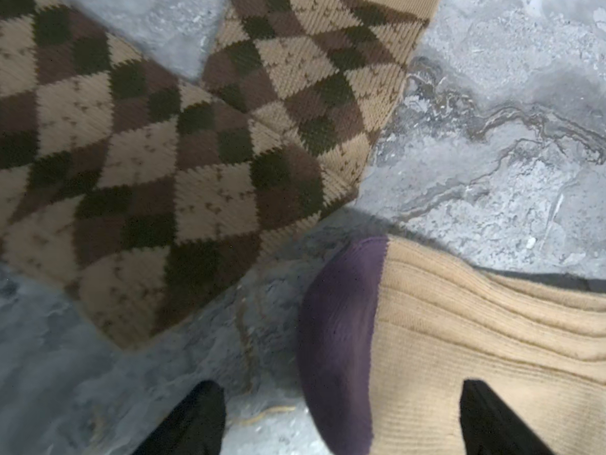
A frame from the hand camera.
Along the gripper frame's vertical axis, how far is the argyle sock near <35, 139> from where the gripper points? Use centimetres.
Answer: Looks like 6 centimeters up.
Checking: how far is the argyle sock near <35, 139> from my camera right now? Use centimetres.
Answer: About 11 centimeters.
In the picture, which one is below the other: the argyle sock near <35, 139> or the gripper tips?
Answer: The gripper tips appear below the argyle sock near <35, 139> in the picture.
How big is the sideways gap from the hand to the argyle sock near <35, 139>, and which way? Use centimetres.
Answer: About 10 centimeters to the left.
